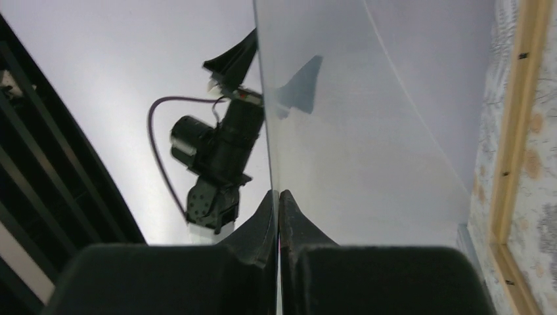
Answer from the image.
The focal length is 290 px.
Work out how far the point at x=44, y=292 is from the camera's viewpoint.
Approx. 166.4 cm.
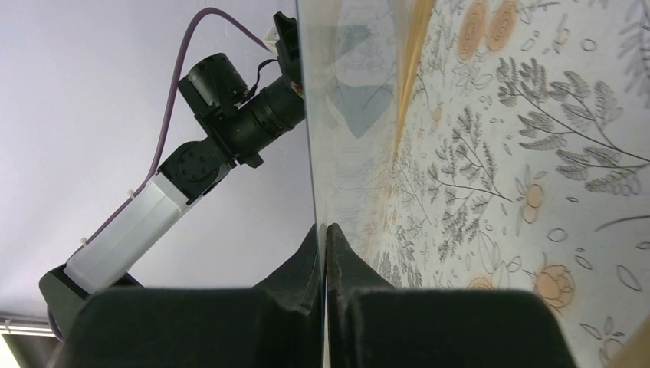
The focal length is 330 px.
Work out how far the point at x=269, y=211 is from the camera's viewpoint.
Approx. 67.0 cm.
